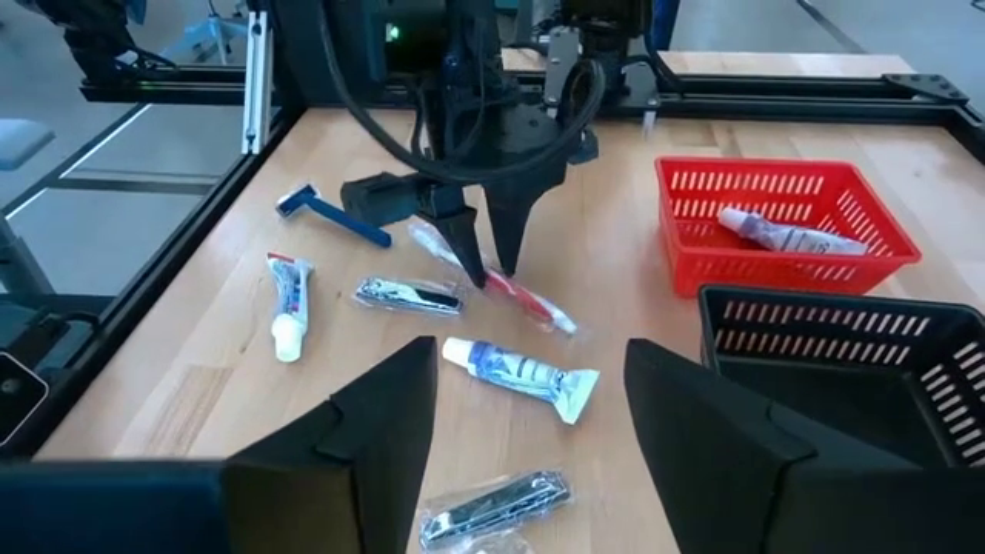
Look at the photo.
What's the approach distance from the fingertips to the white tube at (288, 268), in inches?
approx. 10.0 in
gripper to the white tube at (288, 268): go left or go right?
left
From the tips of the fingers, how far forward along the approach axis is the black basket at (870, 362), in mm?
approx. 182 mm
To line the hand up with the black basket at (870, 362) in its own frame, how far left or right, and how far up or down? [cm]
right: 23.3 cm, down: 10.8 cm
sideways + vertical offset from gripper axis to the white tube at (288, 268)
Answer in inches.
left: 6.4 in, down: 2.8 in
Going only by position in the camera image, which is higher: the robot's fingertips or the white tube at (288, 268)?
the white tube at (288, 268)
